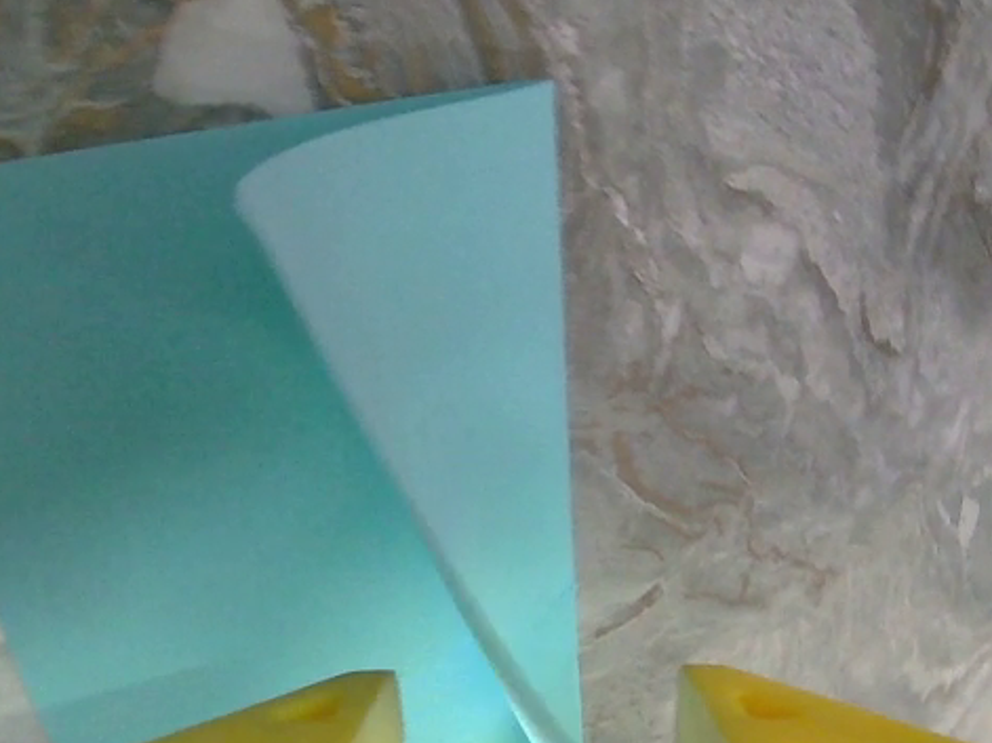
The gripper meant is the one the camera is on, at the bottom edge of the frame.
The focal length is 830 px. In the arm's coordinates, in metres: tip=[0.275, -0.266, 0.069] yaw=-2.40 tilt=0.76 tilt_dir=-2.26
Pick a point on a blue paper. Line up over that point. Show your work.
Blue paper: at (190, 535)
Spot straight below the gripper: (303, 542)
Gap right in the image ≈ -0.017 m
Gap up in the image ≈ 0.007 m
Image right, in the arm's axes = (cos(yaw), sin(yaw)) = (cos(-2.40), sin(-2.40)) = (-0.737, -0.675)
Image up, in the arm's axes = (-sin(yaw), cos(yaw)) = (0.675, -0.737)
Move = gap right × image right + gap up × image up = -0.017 × (-0.737, -0.675) + 0.007 × (0.675, -0.737) = (0.017, 0.006) m
Target = tip + move = (0.275, -0.266) + (0.017, 0.006) = (0.292, -0.260) m
Distance to move = √(0.017² + 0.006²) = 0.018 m
Lined up to begin with (within 0.02 m)? 0.018 < 0.02, so yes
